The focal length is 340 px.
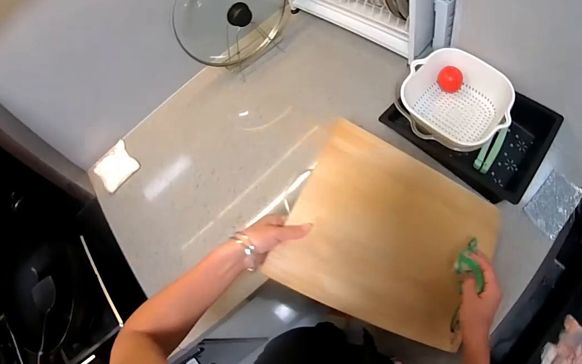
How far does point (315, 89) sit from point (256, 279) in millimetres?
476

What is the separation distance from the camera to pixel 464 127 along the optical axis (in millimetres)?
687

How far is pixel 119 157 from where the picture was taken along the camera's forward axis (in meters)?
0.87

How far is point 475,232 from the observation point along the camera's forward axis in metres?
0.57

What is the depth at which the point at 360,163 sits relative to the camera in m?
0.54

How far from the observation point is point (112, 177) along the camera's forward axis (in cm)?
84.2

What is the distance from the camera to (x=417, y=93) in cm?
72.1

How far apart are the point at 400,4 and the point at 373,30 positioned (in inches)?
5.88

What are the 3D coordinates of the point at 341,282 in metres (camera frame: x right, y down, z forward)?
(0.076, 0.155, 0.505)

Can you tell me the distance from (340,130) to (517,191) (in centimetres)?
36.6

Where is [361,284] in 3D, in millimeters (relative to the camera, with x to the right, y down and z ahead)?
(109, 162, 512)

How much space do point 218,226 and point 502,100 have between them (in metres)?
0.70

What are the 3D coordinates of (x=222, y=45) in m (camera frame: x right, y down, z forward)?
(-0.208, -0.409, 0.970)

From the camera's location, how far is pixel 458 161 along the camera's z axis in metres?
0.67

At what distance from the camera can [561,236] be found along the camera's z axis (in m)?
0.55

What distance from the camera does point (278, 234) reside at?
1.650ft

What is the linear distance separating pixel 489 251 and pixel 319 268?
0.34 metres

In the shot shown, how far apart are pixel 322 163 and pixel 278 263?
0.17m
